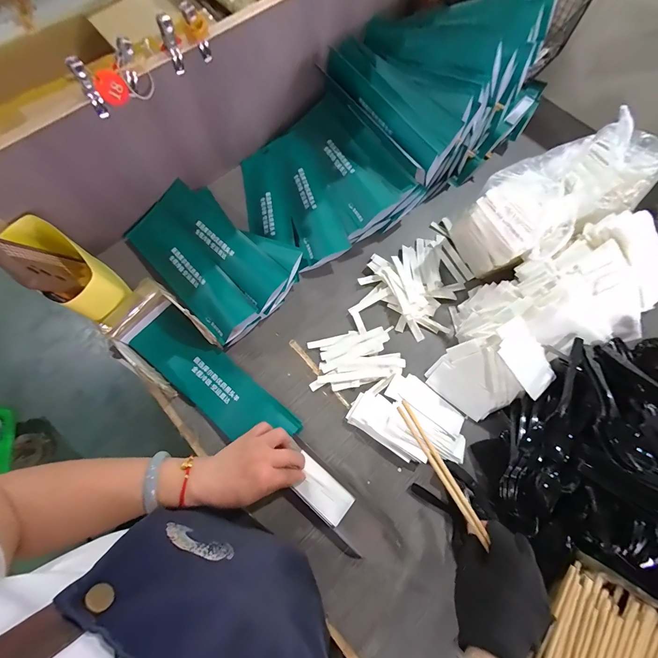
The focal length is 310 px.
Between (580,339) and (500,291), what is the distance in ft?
0.379

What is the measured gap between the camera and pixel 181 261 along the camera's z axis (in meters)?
0.503

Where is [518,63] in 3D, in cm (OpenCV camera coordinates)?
(28.6, -40.0, 47.3)

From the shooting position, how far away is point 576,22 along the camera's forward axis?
21.85 inches

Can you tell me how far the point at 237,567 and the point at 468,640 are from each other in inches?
8.95

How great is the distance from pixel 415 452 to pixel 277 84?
630mm

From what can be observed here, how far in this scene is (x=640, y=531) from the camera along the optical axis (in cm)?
33.2

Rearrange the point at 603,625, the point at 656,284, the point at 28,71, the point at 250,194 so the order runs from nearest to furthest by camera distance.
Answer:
the point at 603,625, the point at 656,284, the point at 250,194, the point at 28,71

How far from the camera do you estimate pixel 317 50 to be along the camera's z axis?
538mm

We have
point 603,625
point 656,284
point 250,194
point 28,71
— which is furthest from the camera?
point 28,71

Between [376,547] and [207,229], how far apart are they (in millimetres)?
527

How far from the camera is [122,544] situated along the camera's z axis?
0.742ft

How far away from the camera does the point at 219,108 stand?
0.501 meters

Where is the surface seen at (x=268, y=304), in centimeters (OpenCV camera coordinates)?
(-9.1, -3.6, 47.4)

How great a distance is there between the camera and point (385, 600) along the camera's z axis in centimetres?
39.5

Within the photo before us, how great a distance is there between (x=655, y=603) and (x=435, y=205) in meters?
0.607

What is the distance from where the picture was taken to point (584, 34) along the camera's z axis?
564 millimetres

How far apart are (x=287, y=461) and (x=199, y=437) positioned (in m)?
0.152

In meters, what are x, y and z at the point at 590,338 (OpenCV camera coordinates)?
(0.351, 0.013, 0.421)

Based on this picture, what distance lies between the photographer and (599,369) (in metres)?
0.402

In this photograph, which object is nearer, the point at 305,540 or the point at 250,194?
the point at 305,540

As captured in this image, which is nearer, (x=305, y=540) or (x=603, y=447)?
(x=603, y=447)

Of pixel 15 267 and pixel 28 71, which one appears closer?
pixel 15 267
